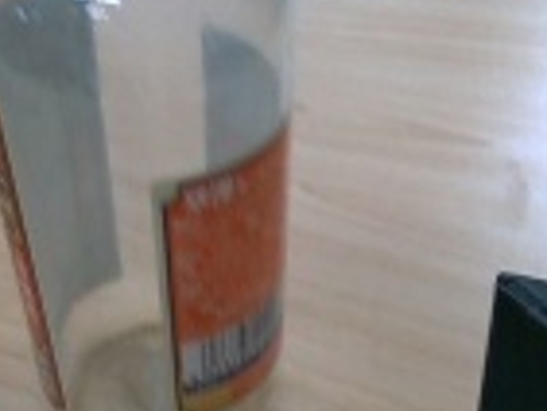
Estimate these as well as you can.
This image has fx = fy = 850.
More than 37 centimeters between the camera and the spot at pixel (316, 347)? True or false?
false
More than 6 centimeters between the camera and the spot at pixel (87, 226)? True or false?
true
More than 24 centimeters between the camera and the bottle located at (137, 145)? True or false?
false
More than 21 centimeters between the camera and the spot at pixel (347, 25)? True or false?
true
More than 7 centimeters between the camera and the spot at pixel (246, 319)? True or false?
true
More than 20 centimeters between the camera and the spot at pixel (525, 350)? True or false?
false
